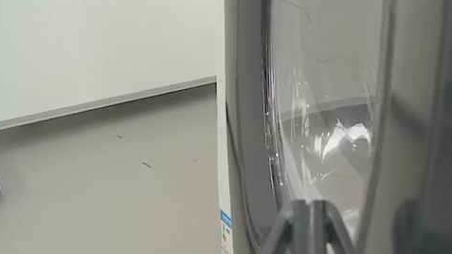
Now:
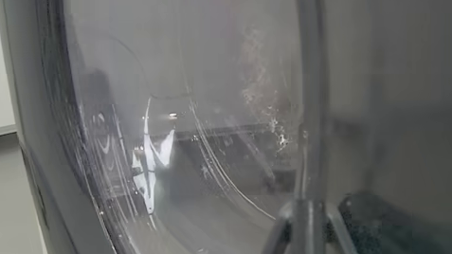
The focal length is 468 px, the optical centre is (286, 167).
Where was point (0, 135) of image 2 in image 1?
[143, 97]
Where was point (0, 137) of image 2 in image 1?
[144, 100]
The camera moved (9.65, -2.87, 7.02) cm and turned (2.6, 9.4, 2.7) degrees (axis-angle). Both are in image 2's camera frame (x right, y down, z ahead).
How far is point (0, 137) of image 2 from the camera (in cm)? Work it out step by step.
Same point in image 1: (144, 100)
Lens distortion: small
With the camera's turn undone = (144, 100) rotated by (-2.6, -9.4, -2.7) degrees = (53, 127)
Shift in x = 53 − 0 = 53 px
Pixels from centre = 53 − 286 = -233 px
Depth = (focal length × move right − pixels from centre × move ahead) ÷ shift = (468 × 9.65 − (-233) × 7.02) ÷ 53 = (4516.2 − (-1635.66)) ÷ 53 = 6151.86 ÷ 53 = 116.1 cm
